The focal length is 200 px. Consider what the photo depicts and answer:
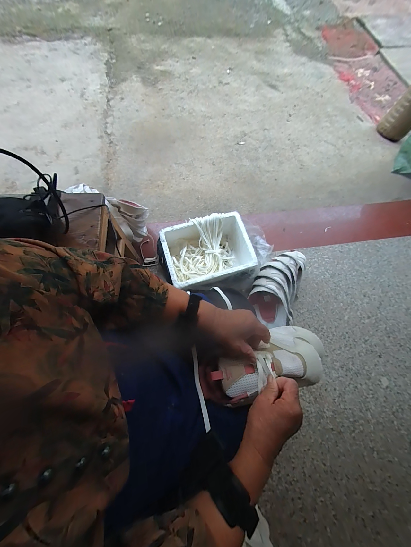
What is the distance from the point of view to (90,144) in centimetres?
125.6

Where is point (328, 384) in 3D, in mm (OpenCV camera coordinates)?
(506, 459, 811)

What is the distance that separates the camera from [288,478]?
70.4 cm

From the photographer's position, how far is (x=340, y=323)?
89.6cm

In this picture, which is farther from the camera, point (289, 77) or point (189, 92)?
point (289, 77)

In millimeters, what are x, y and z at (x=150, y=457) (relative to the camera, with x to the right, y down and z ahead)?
(-83, 274, 294)

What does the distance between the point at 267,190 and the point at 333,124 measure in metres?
0.94

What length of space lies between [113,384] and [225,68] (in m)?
2.37

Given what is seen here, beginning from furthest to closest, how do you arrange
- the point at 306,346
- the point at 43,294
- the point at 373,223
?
1. the point at 373,223
2. the point at 306,346
3. the point at 43,294

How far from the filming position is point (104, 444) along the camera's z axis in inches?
7.78

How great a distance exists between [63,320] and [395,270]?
137.1 cm

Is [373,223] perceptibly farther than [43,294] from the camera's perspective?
Yes

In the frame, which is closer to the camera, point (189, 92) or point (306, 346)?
point (306, 346)

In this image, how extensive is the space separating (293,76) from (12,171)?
226.7 cm

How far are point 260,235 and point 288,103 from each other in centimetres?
135.6

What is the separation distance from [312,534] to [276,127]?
2070 mm

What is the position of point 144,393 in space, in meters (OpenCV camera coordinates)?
(-0.104, 0.205, 0.336)

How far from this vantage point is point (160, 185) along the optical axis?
110.8 centimetres

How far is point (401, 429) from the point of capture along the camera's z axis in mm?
787

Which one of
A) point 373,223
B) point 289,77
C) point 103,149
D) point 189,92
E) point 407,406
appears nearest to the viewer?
point 407,406

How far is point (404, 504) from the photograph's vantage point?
0.72 m

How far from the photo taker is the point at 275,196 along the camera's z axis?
1120 mm

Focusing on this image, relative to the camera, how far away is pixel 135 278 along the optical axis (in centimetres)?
32.5
